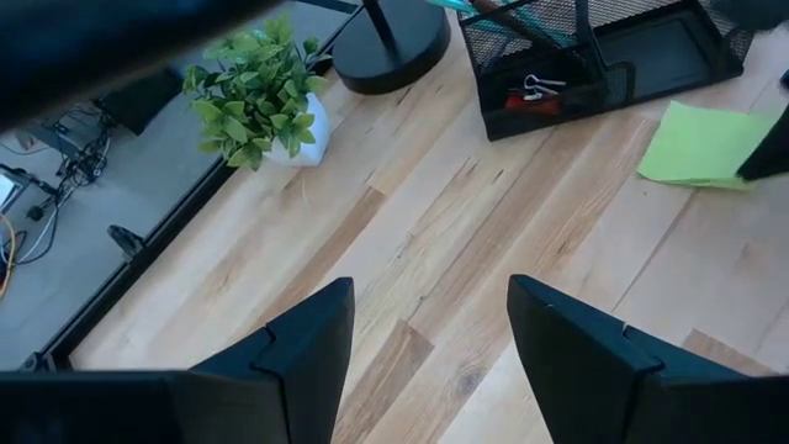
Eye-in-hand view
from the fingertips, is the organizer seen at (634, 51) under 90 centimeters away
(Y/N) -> Y
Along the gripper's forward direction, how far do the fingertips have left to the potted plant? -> 30.9 centimeters.
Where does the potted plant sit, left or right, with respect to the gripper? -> From what I can see, left.
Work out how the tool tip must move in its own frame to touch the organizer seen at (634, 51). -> It's 21.1 centimeters right, 8.3 centimeters up and 30.8 centimeters forward in the gripper's frame.
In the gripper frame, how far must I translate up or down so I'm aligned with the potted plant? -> Shift 3.4 centimeters up to line up.
